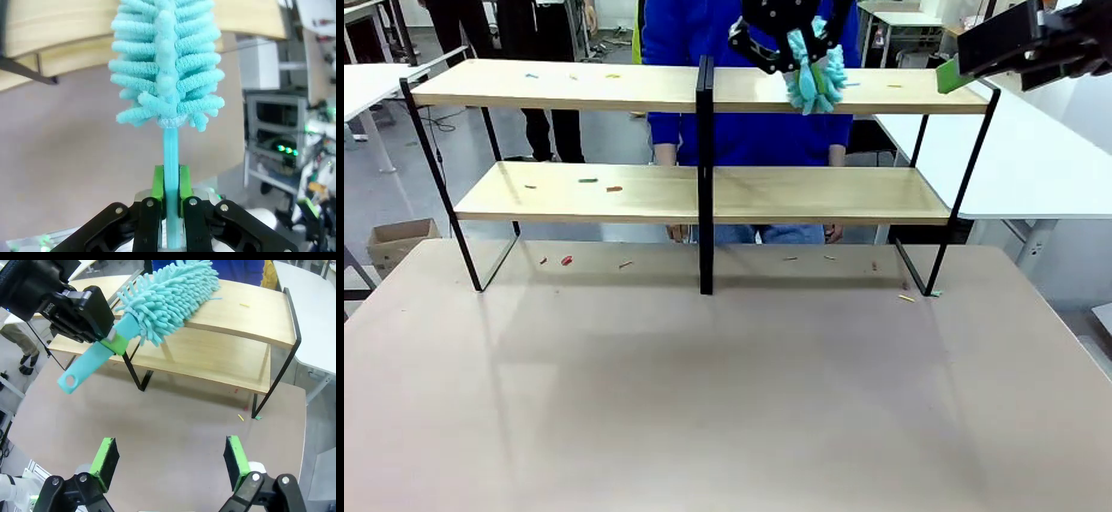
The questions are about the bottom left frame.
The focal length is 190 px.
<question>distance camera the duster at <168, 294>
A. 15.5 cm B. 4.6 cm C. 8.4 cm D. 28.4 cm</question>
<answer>D</answer>
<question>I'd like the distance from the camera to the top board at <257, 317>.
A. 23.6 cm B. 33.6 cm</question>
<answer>B</answer>
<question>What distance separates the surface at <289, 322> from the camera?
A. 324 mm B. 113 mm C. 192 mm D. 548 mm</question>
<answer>A</answer>
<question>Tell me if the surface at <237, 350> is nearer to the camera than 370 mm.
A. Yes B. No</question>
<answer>B</answer>
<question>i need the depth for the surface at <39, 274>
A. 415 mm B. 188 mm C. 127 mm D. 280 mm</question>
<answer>C</answer>
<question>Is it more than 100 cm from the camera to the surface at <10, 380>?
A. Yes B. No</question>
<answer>A</answer>
